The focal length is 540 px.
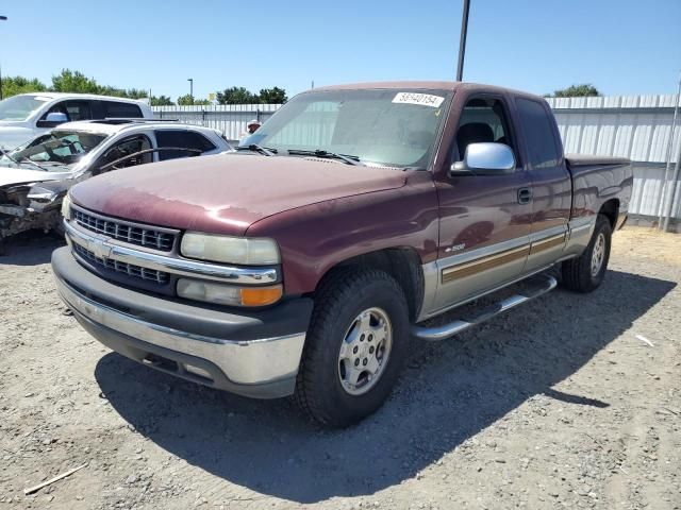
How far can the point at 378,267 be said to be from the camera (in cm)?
322

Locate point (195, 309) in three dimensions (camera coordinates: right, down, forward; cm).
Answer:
(-67, 25, 251)

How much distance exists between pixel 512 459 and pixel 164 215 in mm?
2184

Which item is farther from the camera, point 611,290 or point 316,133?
point 611,290

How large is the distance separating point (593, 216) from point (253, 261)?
4158 mm

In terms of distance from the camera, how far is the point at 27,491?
8.13 ft

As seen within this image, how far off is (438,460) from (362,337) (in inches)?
29.6

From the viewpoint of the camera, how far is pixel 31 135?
9414mm

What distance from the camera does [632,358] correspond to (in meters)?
4.32

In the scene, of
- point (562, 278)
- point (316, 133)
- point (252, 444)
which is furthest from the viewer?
point (562, 278)

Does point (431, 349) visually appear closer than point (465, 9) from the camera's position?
Yes

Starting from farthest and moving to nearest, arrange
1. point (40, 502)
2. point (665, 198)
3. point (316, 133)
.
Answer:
point (665, 198) > point (316, 133) > point (40, 502)

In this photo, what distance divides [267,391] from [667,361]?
3.39 meters

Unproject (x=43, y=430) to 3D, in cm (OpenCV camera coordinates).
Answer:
(-161, 95, 295)

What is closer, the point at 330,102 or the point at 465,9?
the point at 330,102

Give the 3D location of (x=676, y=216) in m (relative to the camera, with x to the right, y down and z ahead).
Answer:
(6.25, -0.72, 10.12)

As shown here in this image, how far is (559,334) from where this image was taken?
4.75m

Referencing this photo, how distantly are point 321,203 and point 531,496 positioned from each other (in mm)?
1737

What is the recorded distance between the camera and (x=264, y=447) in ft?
9.49

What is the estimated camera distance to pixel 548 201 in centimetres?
445

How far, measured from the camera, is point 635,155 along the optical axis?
1045 cm

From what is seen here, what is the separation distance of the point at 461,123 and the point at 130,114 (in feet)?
29.3

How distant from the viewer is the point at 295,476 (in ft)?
8.74
